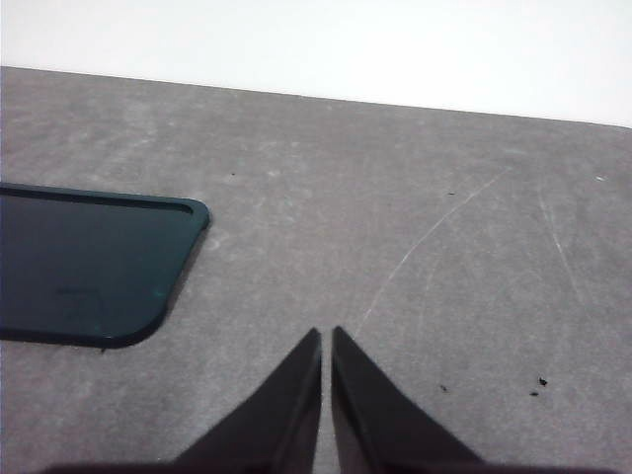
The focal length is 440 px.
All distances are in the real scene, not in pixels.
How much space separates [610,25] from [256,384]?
2.256ft

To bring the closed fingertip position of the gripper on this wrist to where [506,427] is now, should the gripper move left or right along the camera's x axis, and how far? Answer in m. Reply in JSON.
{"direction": "right", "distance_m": 0.095}

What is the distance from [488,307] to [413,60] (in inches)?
18.04

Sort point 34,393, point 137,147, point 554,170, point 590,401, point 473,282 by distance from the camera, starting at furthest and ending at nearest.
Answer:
point 554,170 → point 137,147 → point 473,282 → point 590,401 → point 34,393

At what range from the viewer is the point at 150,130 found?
1.719 ft

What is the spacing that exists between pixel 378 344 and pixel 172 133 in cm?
37.5

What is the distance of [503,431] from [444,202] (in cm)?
24.9

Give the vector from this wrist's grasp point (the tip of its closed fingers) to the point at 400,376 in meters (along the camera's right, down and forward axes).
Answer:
(0.043, 0.052, 0.135)

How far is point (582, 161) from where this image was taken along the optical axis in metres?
0.569

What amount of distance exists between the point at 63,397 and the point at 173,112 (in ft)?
1.432

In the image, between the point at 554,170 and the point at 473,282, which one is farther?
the point at 554,170

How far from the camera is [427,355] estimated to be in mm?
274

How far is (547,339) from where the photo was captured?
29.5 centimetres

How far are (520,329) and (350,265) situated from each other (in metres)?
0.127

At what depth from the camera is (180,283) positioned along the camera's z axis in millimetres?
309

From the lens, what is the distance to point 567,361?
28.0 cm

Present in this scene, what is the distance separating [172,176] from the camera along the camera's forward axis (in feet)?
1.434

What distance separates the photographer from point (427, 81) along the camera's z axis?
0.671 meters

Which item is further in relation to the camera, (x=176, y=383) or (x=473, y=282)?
(x=473, y=282)

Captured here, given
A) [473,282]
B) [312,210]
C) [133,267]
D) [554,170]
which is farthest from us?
[554,170]

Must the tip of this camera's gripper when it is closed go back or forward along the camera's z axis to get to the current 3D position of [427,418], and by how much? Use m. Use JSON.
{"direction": "back", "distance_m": 0.045}

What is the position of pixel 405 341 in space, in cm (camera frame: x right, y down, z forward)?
(5.2, 6.7, 28.2)

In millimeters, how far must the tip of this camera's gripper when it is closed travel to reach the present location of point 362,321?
174

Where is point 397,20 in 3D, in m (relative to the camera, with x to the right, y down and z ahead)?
(0.103, -0.302, 0.626)

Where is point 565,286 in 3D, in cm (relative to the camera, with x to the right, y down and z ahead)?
(18.6, 3.9, 34.5)

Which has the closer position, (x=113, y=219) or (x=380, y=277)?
(x=380, y=277)

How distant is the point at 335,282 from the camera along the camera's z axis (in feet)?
1.062
